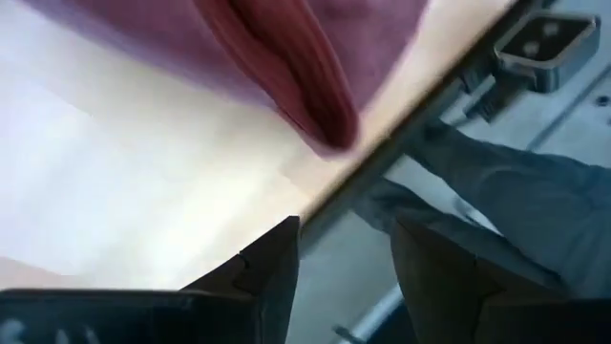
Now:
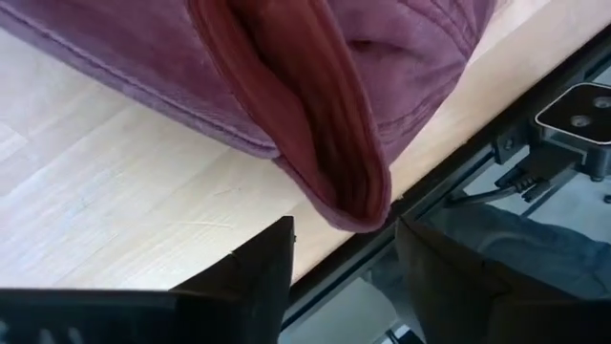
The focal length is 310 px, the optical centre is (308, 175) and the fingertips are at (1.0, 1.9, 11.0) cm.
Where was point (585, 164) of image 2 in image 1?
[536, 84]
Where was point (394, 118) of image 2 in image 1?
[367, 68]
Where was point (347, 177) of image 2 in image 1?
[331, 118]
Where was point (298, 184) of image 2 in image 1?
[293, 127]
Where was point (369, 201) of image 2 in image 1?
[349, 134]
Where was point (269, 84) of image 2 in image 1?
[265, 58]
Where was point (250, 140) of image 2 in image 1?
[254, 98]
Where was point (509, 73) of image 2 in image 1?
[471, 13]
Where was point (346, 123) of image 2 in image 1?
[323, 78]
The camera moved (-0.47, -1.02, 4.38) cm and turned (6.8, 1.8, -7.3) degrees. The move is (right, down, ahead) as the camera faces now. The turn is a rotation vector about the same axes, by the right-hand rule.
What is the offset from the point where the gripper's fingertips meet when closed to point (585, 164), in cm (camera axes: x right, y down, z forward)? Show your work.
In image 1: (536, 84)
Lens distortion: small
Corrected for the turn = (536, 84) rotated by (-6.8, -1.8, 7.3) degrees = (524, 152)
Parallax in x = 524 − 585 = -61 px
Pixels from centre = 524 − 308 = 216 px
Depth = (focal length × move right − pixels from centre × move ahead) ÷ parallax = (310 × (-0.47) − 216 × 4.38) ÷ (-61) = (-145.7 − 946.08) ÷ (-61) = -1091.78 ÷ (-61) = 17.9 cm
Right of the camera ≈ 16.2 cm
Down from the camera ≈ -0.6 cm
Offset = (right, down, depth) − fingertips = (16.2, -0.6, 17.9) − (1.0, 1.9, 11.0) = (15.2, -2.5, 6.9) cm
Between the fingers? no
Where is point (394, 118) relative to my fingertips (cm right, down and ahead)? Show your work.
In image 1: (367, 68)
Lens distortion: small
Corrected for the turn = (367, 68) rotated by (-6.8, -1.8, 7.3) degrees = (366, 115)
Parallax in x = 366 − 394 = -28 px
Pixels from centre = 366 − 308 = 58 px
Depth = (focal length × move right − pixels from centre × move ahead) ÷ parallax = (310 × (-0.47) − 58 × 4.38) ÷ (-28) = (-145.7 − 254.04) ÷ (-28) = -399.74 ÷ (-28) = 14.3 cm
Right of the camera = (x − centre x) × depth ÷ focal length = (394 − 308) × 14.3 ÷ 310 = 4.0 cm
Down from the camera = (y − centre y) × depth ÷ focal length = (118 − 175) × 14.3 ÷ 310 = -2.6 cm
Offset = (right, down, depth) − fingertips = (4.0, -2.6, 14.3) − (1.0, 1.9, 11.0) = (3.0, -4.5, 3.3) cm
Between the fingers? no
